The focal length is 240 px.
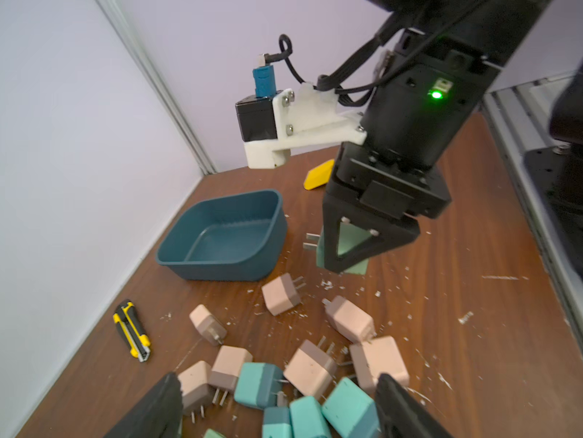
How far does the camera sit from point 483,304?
0.271 m

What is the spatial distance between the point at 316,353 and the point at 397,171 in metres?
0.196

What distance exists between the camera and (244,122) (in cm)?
18.6

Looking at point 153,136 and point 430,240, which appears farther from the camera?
point 153,136

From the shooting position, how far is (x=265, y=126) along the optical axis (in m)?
0.185

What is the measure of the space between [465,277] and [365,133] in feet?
0.754

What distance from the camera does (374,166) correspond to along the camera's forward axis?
0.152 meters

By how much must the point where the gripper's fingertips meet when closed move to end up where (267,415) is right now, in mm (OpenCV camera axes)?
(-16, 118, 129)

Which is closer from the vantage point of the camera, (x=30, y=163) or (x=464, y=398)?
(x=464, y=398)

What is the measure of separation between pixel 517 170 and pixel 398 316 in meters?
0.271

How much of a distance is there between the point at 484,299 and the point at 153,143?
754 millimetres

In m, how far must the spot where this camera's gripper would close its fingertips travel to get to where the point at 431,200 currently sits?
0.126

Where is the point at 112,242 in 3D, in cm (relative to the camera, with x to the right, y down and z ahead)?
(-41.7, 5.3, 53.9)

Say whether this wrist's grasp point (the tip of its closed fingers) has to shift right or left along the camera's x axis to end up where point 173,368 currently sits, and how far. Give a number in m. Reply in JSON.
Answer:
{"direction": "left", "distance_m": 0.165}

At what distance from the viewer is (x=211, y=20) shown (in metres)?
0.562

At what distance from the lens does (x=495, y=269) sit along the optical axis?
0.292m

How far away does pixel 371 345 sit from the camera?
24.9 centimetres

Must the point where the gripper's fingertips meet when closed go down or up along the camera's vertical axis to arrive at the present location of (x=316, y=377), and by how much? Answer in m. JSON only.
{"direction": "down", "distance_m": 0.094}

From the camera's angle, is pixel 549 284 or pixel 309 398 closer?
pixel 309 398

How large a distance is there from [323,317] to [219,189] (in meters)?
0.468

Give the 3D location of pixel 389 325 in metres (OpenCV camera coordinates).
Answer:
(0.111, 0.116, 0.283)

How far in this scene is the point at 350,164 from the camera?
0.151 metres

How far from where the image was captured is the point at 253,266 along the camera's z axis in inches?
14.43

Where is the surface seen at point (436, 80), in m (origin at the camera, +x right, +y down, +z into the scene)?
(0.076, -0.068, 0.142)

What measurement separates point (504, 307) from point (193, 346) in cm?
38.7

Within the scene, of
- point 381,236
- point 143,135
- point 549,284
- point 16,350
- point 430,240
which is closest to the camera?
point 381,236

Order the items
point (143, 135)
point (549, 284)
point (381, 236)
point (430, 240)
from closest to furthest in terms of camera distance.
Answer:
point (381, 236)
point (549, 284)
point (430, 240)
point (143, 135)
